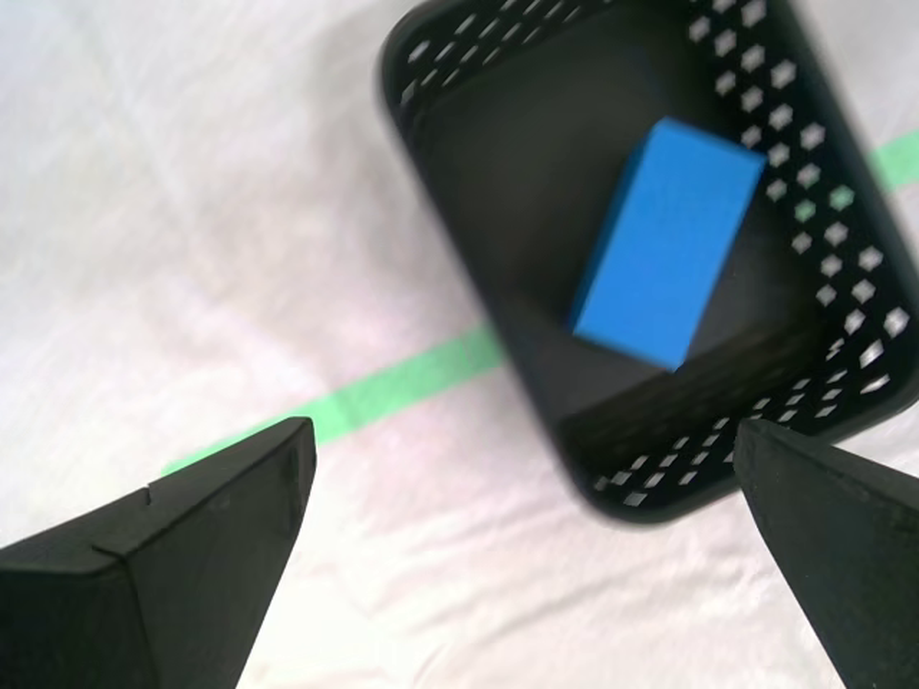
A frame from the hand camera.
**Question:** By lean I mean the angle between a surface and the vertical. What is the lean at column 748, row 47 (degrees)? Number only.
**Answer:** 3

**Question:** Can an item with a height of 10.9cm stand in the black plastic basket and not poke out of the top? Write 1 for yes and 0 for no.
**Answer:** 0

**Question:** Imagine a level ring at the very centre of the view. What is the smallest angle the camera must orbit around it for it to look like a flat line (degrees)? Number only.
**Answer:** 86

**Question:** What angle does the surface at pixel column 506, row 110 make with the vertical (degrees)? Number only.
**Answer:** 90

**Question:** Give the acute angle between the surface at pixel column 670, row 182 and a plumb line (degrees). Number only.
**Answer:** 89

